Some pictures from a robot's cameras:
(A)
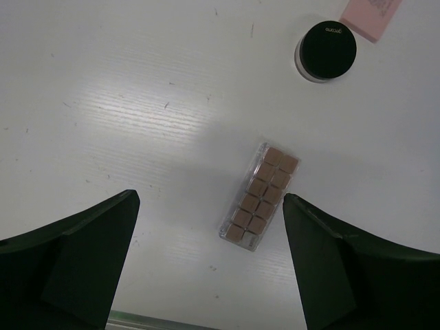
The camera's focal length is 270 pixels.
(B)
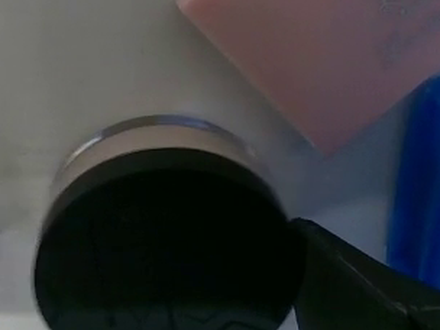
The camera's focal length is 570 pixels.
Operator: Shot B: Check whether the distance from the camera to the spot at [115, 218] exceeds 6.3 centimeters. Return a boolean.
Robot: true
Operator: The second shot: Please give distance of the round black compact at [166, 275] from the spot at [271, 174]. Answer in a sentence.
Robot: It's about 4.1 centimeters.
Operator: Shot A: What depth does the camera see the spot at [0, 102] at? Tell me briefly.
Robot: Looks like 31.0 centimeters.
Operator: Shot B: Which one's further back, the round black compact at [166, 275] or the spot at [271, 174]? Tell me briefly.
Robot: Looks like the spot at [271, 174].
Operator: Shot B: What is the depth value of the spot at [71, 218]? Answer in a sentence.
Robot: Its depth is about 12.0 centimeters.
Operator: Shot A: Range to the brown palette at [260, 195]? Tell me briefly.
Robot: About 32.7 centimeters.
